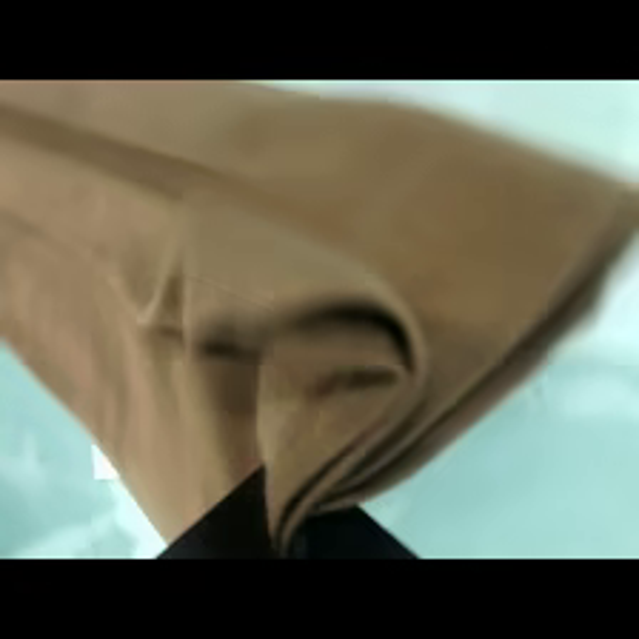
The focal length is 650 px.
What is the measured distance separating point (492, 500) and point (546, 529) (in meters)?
0.023

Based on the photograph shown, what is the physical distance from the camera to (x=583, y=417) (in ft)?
0.790

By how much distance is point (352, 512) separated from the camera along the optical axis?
0.154m

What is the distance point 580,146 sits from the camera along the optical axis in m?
0.214

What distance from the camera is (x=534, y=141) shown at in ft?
0.726

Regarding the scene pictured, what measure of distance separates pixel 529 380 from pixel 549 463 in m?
0.034

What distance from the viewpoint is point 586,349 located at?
0.767 ft

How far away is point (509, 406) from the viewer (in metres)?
0.254

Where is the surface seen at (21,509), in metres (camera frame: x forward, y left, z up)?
(0.473, 0.185, -0.112)

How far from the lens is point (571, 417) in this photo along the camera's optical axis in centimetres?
24.3

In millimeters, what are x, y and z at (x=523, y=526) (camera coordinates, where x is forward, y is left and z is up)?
(266, -100, -70)

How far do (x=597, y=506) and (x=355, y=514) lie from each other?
0.462 ft

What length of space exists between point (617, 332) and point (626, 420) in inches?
1.28

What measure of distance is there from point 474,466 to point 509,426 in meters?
0.025

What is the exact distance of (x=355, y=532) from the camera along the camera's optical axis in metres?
0.143

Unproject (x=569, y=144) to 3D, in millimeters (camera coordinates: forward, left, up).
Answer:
(215, -96, 69)

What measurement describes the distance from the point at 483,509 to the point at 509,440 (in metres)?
0.035

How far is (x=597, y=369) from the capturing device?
233 millimetres
